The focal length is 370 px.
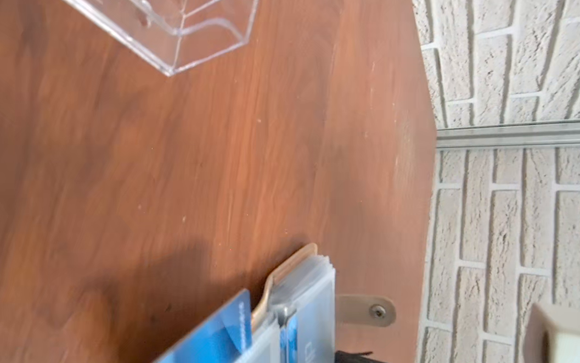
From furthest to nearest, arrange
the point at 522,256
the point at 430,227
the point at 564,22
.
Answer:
the point at 430,227 > the point at 522,256 > the point at 564,22

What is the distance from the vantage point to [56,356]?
9.2 centimetres

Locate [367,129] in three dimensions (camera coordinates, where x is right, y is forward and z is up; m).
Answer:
(0.068, 0.371, 0.045)

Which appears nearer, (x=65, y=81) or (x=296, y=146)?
(x=65, y=81)

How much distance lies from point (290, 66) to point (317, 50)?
4.3 cm

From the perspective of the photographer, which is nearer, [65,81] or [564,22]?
[65,81]

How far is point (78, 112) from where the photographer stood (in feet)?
0.324

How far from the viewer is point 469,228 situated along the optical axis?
82.0 centimetres

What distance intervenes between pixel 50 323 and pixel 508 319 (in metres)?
0.822

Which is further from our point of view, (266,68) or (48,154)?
(266,68)

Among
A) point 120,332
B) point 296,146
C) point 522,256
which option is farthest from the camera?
point 522,256

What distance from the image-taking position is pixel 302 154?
0.791 ft

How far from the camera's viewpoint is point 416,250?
2.250ft

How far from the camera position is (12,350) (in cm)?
8.1

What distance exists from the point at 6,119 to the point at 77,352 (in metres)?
0.065

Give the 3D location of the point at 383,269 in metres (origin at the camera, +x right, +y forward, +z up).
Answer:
(0.105, 0.463, -0.099)

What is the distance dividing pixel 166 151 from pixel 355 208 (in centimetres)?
24.1

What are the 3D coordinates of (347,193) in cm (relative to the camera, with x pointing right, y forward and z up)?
(4.4, 32.2, -1.0)

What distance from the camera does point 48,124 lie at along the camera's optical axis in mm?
91

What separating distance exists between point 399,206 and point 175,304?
42.7 centimetres

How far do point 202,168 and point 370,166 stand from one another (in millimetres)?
261

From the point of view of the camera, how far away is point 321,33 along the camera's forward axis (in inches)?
10.33

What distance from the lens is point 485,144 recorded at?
84.2cm
